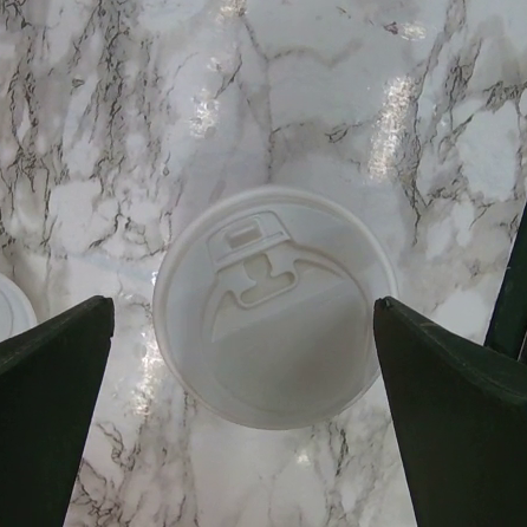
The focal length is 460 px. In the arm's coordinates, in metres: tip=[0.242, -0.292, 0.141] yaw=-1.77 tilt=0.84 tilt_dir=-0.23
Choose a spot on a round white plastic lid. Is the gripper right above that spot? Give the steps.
Round white plastic lid: at (271, 284)
Spot straight below the gripper: (242, 303)
Error right in the image ≈ 0.010 m
Error up in the image ≈ 0.006 m
Image right, in the arm's axes = (cos(yaw), sin(yaw)) = (cos(-1.77), sin(-1.77)) = (-0.198, -0.980)
Image up, in the arm's axes = (-sin(yaw), cos(yaw)) = (0.980, -0.198)
Move = error right × image right + error up × image up = 0.010 × (-0.198, -0.980) + 0.006 × (0.980, -0.198) = (0.004, -0.011) m
New position = tip + move = (0.242, -0.292) + (0.004, -0.011) = (0.246, -0.303) m
Length of the move = √(0.004² + (-0.011)²) = 0.012 m
Lined up (within 0.02 m)? 0.012 < 0.02, so yes
